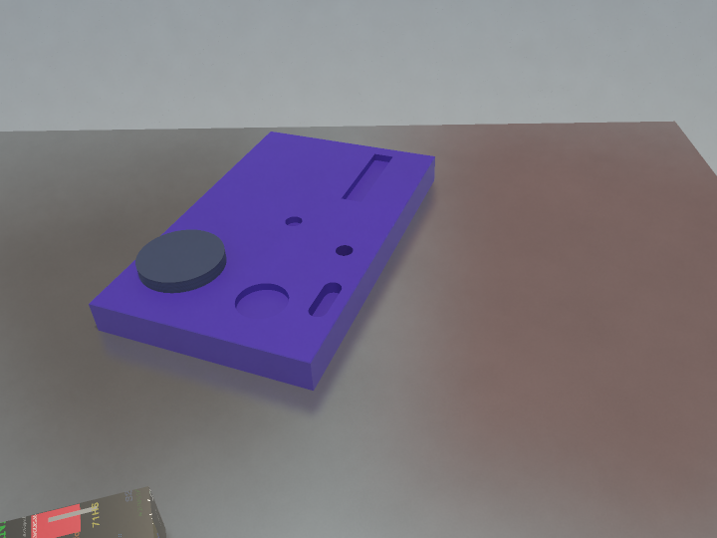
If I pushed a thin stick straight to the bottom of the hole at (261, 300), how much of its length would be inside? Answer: ~0.005 m
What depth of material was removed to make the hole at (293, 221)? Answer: ~0.005 m
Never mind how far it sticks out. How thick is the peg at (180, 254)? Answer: ~0.050 m
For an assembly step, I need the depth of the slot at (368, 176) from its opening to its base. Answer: ~0.005 m
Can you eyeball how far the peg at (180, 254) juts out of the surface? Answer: ~0.007 m
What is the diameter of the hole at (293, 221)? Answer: ~0.011 m
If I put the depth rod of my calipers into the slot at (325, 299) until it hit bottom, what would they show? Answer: ~0.007 m
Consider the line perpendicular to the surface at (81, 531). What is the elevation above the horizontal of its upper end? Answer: ~71°
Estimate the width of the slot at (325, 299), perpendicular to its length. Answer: ~0.010 m
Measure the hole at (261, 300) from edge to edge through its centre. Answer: ~0.029 m
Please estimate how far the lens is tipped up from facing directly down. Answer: ~52°
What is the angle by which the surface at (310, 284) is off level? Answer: ~0°
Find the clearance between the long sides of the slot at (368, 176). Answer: ~0.014 m
